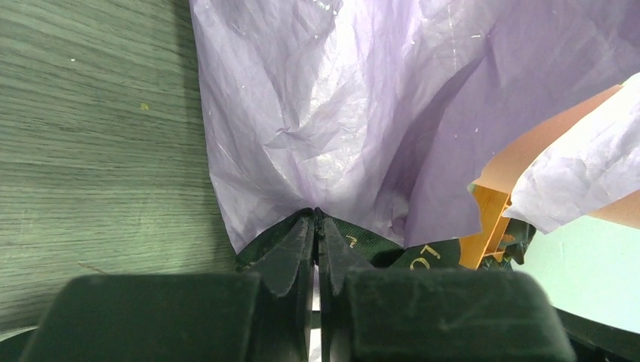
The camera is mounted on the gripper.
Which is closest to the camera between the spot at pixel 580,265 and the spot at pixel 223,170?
The spot at pixel 223,170
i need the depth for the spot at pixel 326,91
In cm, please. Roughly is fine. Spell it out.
Fourteen centimetres
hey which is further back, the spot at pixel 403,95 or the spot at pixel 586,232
The spot at pixel 586,232
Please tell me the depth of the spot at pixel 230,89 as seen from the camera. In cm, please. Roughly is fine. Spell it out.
Thirteen centimetres
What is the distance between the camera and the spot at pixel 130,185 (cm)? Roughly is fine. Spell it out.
Fourteen centimetres
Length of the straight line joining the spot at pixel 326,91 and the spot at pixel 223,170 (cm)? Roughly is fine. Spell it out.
Six centimetres
